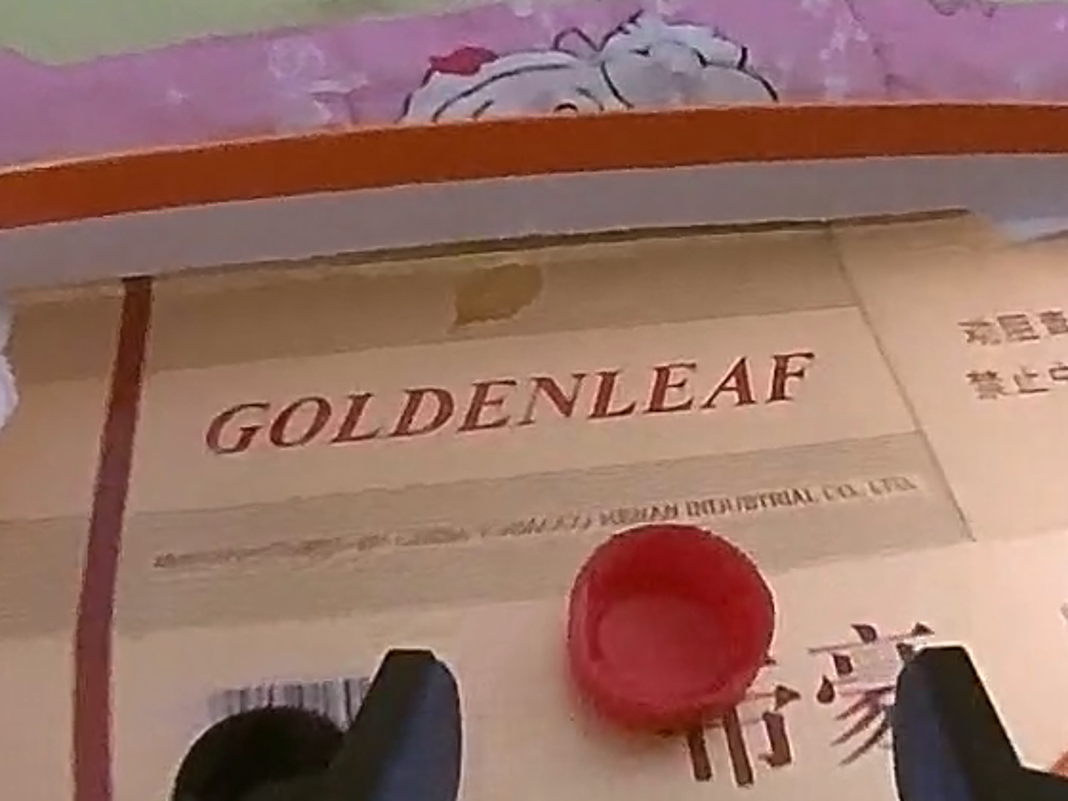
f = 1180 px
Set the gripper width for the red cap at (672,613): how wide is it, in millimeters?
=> 30
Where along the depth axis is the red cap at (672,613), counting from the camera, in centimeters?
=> 17.5
